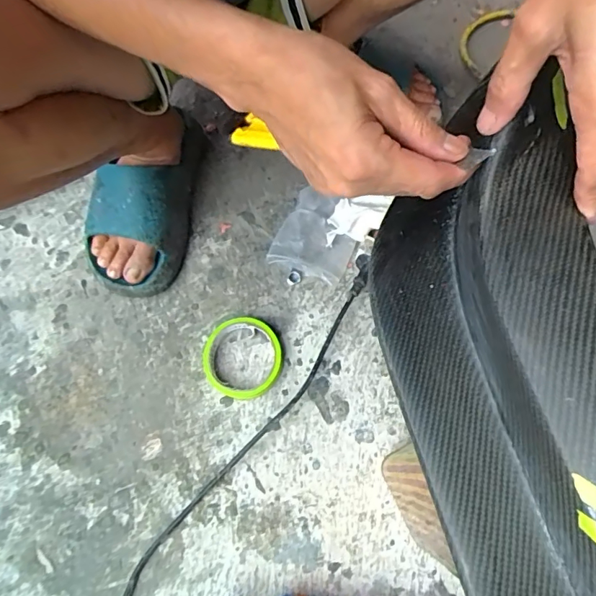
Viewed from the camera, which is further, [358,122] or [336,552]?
[336,552]

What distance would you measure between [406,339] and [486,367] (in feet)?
0.164

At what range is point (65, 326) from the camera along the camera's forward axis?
0.581 meters

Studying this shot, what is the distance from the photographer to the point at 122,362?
55.9cm

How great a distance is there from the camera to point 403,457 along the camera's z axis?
49.6cm

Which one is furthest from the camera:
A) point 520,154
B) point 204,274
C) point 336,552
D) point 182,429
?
point 204,274

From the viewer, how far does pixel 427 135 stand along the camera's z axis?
0.249 m

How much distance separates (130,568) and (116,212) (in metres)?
0.384

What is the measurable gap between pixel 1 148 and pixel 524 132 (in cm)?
29.9

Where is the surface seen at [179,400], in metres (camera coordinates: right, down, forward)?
(-0.133, 0.118, 0.537)

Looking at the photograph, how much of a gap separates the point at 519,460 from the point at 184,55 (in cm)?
29.5

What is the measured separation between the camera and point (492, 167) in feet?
0.828

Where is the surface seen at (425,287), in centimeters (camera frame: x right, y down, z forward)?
(8.4, -0.7, 29.1)

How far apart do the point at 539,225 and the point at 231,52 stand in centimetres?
19.3

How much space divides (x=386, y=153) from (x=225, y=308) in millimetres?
376

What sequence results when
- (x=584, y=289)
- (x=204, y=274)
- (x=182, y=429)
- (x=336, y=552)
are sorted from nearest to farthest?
(x=584, y=289) < (x=336, y=552) < (x=182, y=429) < (x=204, y=274)

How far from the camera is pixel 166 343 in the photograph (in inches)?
22.10

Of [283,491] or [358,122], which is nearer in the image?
[358,122]

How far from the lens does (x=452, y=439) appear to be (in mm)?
254

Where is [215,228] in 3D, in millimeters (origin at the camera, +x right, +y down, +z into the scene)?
(-104, -90, 612)

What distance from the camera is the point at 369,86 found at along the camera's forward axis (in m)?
0.238

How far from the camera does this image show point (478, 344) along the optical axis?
0.875 feet

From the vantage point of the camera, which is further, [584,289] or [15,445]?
[15,445]
